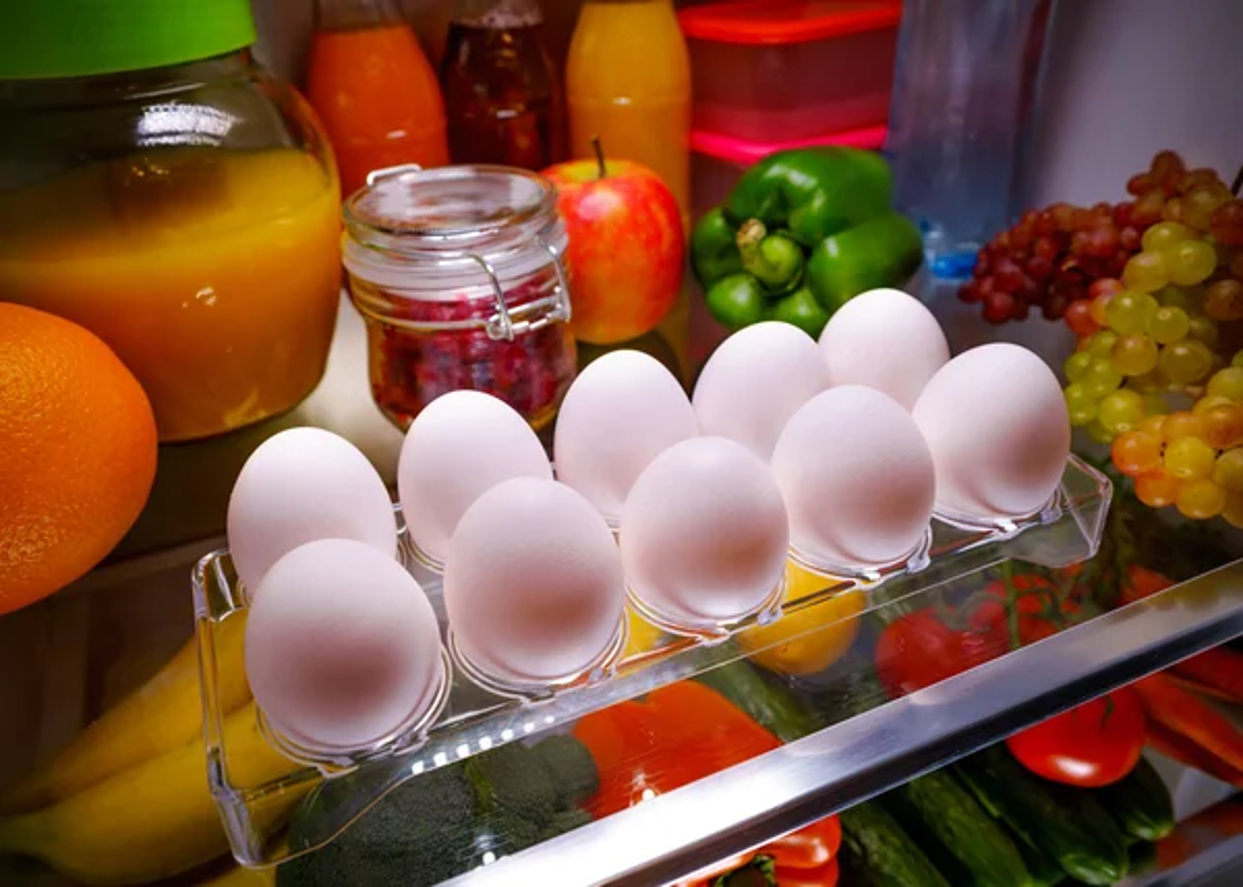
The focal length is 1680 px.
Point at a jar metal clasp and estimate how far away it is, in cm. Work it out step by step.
Position in the image: (504, 316)
Endpoints: (382, 168), (568, 322)
Size in pixels = sqrt((568 - 382)**2 + (322 - 168)**2) = 241 px
Real size ~ 8.2 cm
Depth = focal length * real size / size in pixels = 1680 * 8.2 / 241 = 57.2 cm
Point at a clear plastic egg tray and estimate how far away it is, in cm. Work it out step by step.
Position in the image: (516, 718)
Endpoints: (212, 767), (1101, 525)
Size in pixels = sqrt((1101 - 212)**2 + (767 - 525)**2) = 921 px
Real size ~ 24.4 cm
Depth = focal length * real size / size in pixels = 1680 * 24.4 / 921 = 44.5 cm
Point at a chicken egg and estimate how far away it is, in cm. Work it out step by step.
Position in the image: (533, 585)
Endpoints: (529, 477), (537, 684)
Size in pixels = sqrt((537 - 529)**2 + (684 - 477)**2) = 207 px
Real size ~ 5.4 cm
Depth = focal length * real size / size in pixels = 1680 * 5.4 / 207 = 43.8 cm
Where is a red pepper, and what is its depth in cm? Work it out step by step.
Position in the image: (688, 757)
Endpoints: (595, 711), (835, 856)
Size in pixels = sqrt((835 - 595)**2 + (856 - 711)**2) = 280 px
Real size ~ 7.8 cm
Depth = focal length * real size / size in pixels = 1680 * 7.8 / 280 = 46.8 cm
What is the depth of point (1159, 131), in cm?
67.6
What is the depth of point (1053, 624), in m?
0.492
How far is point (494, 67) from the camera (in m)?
0.671
